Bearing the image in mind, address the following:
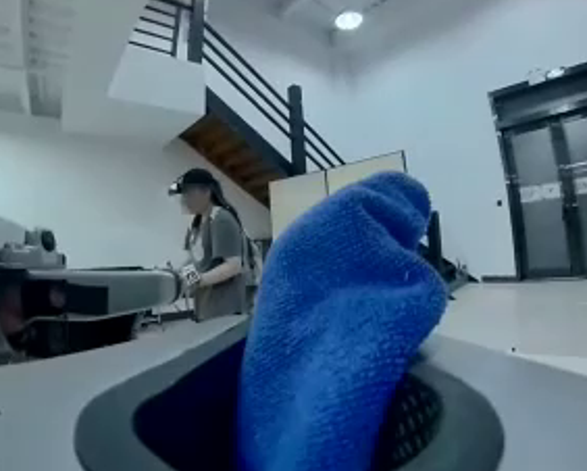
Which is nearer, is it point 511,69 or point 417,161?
point 511,69

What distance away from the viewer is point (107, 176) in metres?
3.844

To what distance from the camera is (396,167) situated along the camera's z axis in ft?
8.880

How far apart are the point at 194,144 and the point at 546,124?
573.9 centimetres

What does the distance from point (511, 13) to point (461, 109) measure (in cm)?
199.3

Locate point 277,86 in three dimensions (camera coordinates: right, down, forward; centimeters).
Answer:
(-31.1, -285.9, 559.0)

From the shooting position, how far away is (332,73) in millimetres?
6560

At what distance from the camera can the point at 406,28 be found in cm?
540.2

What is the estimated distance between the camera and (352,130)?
267.30 inches

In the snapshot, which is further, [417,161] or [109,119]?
[417,161]

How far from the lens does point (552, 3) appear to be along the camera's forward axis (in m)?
3.361

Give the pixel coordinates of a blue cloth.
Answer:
(338, 340)

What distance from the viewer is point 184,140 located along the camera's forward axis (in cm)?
456.5

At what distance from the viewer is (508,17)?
3.966 metres

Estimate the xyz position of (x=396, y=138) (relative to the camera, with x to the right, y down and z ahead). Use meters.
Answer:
(2.125, -1.927, 6.010)

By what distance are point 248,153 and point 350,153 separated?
3.208 m

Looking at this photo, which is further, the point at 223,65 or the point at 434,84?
the point at 434,84

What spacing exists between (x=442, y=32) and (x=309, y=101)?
306.4cm
